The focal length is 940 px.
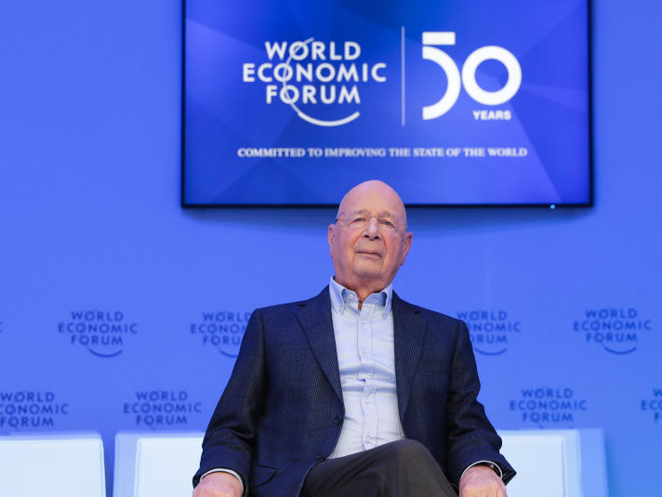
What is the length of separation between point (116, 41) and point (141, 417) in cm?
146

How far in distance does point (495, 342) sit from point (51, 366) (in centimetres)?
171

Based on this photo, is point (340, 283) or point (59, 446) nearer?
point (340, 283)

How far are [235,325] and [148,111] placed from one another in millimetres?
896

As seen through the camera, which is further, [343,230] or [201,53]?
[201,53]

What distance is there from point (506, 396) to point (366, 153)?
3.57 ft

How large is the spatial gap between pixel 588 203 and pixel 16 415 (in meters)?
2.33

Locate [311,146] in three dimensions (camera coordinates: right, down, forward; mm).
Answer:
(-76, -392, 3628)

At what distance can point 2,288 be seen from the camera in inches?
143

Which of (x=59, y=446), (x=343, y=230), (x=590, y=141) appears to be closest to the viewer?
(x=343, y=230)

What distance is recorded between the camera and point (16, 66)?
370cm

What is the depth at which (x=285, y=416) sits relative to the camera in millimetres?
2219

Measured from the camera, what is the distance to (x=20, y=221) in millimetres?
3666

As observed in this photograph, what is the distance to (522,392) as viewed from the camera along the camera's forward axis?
142 inches

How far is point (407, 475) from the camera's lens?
1.81 m

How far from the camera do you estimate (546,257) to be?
3.62 metres

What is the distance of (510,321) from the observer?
3616mm

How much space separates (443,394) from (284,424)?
39cm

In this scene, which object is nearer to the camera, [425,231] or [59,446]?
[59,446]

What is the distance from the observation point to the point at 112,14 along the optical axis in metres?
3.71

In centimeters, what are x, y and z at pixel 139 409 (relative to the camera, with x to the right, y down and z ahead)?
(-74, 62, 363)

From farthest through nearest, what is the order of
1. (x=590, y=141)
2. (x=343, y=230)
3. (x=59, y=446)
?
(x=590, y=141) > (x=59, y=446) > (x=343, y=230)

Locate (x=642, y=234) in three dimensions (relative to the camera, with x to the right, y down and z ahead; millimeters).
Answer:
(1216, -57, 3612)
